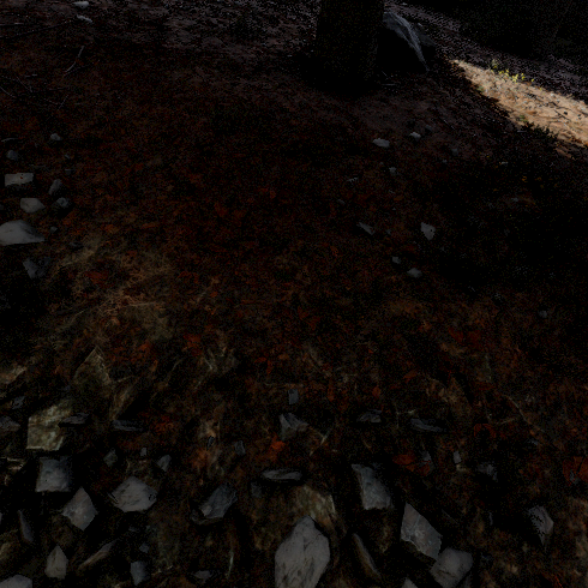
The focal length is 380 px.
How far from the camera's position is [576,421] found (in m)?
1.72

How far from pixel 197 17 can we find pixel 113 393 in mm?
4217

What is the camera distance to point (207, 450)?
1497 millimetres

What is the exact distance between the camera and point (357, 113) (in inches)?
117

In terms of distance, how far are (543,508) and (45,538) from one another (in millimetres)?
1794

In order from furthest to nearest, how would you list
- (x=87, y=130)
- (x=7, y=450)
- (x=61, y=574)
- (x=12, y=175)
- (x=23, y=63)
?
1. (x=23, y=63)
2. (x=87, y=130)
3. (x=12, y=175)
4. (x=7, y=450)
5. (x=61, y=574)

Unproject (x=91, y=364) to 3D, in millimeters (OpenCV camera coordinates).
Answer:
(-826, 282, 1615)

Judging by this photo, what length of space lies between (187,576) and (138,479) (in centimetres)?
35

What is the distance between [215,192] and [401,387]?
1.44m

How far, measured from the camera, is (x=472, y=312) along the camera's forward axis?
195 cm

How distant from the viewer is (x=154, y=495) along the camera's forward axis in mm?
1406

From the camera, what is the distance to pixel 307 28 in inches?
190

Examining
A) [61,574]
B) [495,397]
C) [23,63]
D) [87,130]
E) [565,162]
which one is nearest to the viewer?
[61,574]

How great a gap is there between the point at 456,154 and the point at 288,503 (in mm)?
2533

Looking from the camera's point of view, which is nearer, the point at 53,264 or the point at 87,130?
the point at 53,264

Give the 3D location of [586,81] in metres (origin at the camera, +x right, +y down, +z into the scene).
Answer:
(4.91, -3.59, 6.13)

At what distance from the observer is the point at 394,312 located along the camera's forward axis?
1900 millimetres

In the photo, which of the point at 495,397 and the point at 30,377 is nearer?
the point at 30,377

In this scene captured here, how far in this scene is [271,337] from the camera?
1758 millimetres

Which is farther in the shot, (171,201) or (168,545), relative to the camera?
(171,201)

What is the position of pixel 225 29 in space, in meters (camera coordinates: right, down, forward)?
(-0.72, -2.79, 3.92)

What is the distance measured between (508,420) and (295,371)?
959mm

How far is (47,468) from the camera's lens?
1374 millimetres
